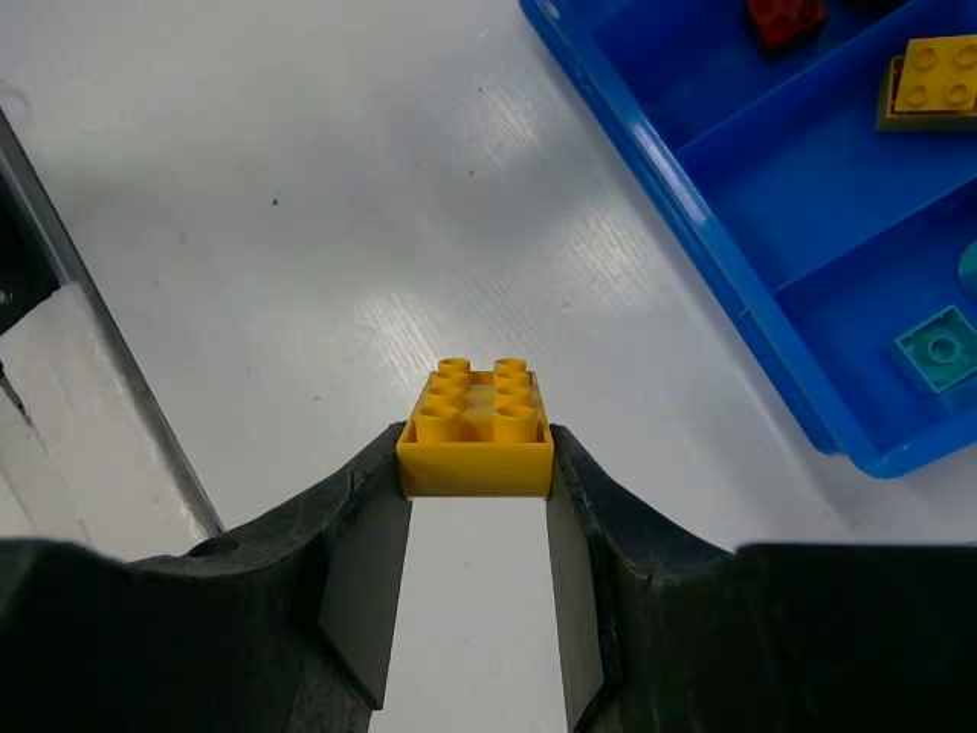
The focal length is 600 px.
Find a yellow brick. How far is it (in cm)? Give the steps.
Pixel: (938, 83)
Endpoints: (936, 38), (936, 110)
Span in the image = 110 − 38 = 72 px
Real span ≈ 3.2 cm
Depth = focal length × real span / span in the image = 600 × 3.2 / 72 = 26.7 cm
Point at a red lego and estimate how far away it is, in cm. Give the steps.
Pixel: (782, 26)
Endpoints: (751, 30), (820, 30)
Span in the image = 820 − 751 = 69 px
Real span ≈ 3.6 cm
Depth = focal length × real span / span in the image = 600 × 3.6 / 69 = 31.3 cm
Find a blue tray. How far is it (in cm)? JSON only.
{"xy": [826, 228], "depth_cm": 32.4}
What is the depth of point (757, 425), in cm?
33.1
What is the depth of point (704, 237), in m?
0.264
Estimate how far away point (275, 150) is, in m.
0.423
